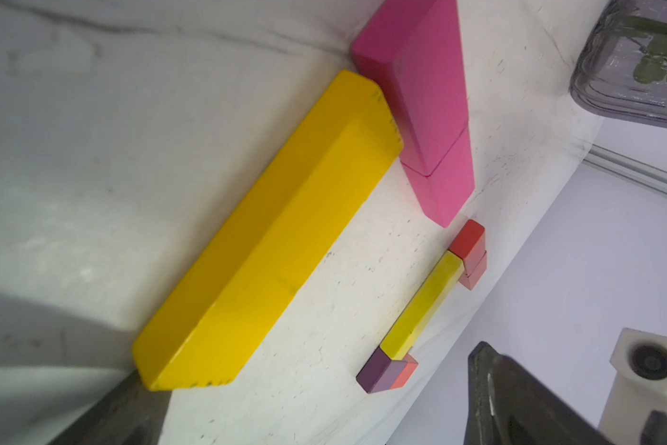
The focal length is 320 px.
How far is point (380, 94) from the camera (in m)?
0.084
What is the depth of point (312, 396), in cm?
19.5
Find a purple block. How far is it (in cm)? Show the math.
Position in the image: (381, 371)
Endpoints: (366, 392), (389, 359)
Size in the image = sqrt((389 - 366)**2 + (392 - 359)**2) = 40 px
Actual size ~ 2.8 cm
Distance = focal length * actual size / size in the image = 320 * 2.8 / 40 = 22.4 cm
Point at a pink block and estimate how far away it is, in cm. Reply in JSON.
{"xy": [406, 50], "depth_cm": 8.1}
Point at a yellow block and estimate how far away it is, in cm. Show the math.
Position in the image: (209, 326)
Endpoints: (161, 390), (384, 98)
Size in the image = sqrt((384 - 161)**2 + (390 - 98)**2) = 367 px
Actual size ~ 9.0 cm
Distance = focal length * actual size / size in the image = 320 * 9.0 / 367 = 7.8 cm
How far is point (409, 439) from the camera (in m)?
0.632
